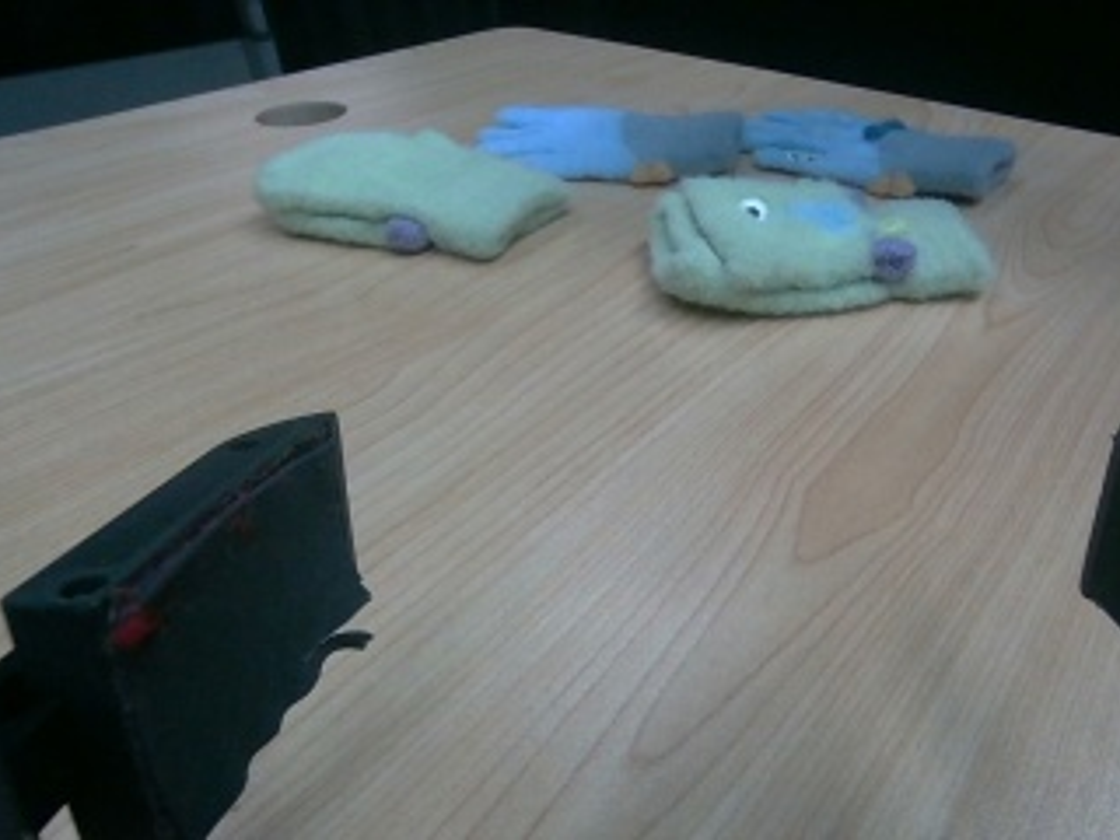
If x increases rightward in the image, is the image x of the green face mitten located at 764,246 minus the image x of the sock located at 593,145 negative or positive?
1. positive 2. negative
1
If the arm swaps the places of the green face mitten and the sock located at 593,145, which way does the sock located at 593,145 travel in the image, right or left?
1. right 2. left
1
If the green face mitten and the sock located at 593,145 swapped places, would the green face mitten end up farther from the camera than it is now?
1. yes 2. no
1
